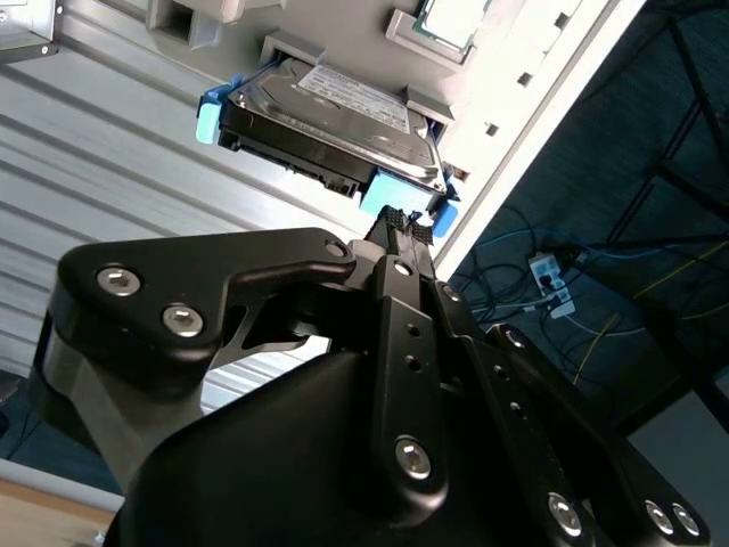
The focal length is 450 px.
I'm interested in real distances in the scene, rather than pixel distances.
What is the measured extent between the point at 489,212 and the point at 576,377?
4.578 ft

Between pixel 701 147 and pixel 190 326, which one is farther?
pixel 701 147

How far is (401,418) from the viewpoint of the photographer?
0.071 meters

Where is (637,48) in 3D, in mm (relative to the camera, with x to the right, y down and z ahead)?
(622, -505, 1009)

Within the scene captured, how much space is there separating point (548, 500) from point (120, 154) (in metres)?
0.383

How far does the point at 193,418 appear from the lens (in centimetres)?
7.2

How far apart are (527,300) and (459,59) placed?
120.0cm

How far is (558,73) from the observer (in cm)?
30.9

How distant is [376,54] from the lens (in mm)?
300

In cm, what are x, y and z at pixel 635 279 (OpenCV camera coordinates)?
(79.8, 2.5, 131.0)

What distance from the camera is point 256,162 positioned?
35.3cm

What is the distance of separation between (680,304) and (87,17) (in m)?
1.582

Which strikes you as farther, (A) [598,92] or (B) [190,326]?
(A) [598,92]

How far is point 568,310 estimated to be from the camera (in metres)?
1.375

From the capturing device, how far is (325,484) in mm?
63

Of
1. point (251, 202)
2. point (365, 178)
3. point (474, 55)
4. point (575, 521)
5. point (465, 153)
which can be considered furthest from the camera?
point (251, 202)

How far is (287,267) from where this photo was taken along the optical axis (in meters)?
0.100

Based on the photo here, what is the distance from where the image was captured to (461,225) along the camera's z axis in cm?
37.4

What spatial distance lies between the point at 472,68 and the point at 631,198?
1.094 metres

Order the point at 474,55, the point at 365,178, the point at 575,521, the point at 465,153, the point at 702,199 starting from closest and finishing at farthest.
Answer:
the point at 575,521
the point at 365,178
the point at 474,55
the point at 465,153
the point at 702,199

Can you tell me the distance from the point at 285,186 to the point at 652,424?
1763 millimetres

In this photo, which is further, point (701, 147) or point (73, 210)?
point (701, 147)

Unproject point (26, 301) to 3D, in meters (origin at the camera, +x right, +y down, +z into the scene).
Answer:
(-0.331, 0.030, 0.439)
